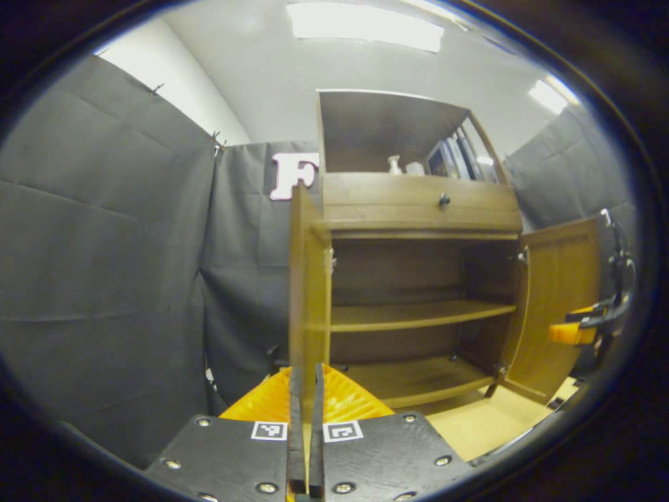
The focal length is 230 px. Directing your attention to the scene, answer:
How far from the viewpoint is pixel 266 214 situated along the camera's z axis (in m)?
1.095

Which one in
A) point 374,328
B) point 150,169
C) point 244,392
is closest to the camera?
point 374,328

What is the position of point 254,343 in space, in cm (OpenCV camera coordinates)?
(-38.1, 51.7, 95.3)

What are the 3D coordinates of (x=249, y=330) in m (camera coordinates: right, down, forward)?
(-0.403, 0.442, 0.957)

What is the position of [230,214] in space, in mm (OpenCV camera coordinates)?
(-538, -221, 1058)

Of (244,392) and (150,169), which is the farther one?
(244,392)

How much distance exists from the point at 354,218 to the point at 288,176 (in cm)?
82.0

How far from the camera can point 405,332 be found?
86.1cm

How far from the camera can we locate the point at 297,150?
123.6 centimetres

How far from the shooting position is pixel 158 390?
1.518 feet

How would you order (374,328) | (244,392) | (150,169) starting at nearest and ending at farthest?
(374,328)
(150,169)
(244,392)

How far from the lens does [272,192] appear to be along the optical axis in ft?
3.736

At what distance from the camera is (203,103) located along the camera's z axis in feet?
4.033

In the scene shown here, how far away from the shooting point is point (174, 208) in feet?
2.594

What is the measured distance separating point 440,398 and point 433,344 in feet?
1.341

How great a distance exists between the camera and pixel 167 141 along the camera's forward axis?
747mm

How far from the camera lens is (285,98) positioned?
1.791 m

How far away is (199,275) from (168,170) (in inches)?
24.27

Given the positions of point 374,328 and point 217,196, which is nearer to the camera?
point 374,328

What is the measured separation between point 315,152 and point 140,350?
1.436m

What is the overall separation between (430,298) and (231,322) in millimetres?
926

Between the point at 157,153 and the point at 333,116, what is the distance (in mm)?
814
